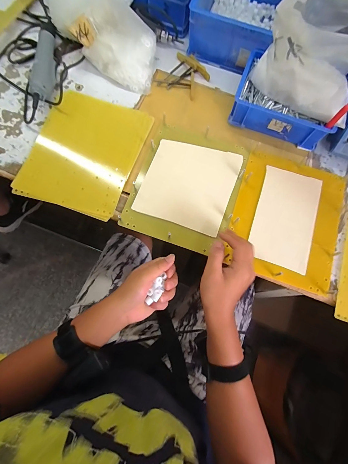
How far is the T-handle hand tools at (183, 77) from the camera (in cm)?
52.9
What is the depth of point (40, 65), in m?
0.48
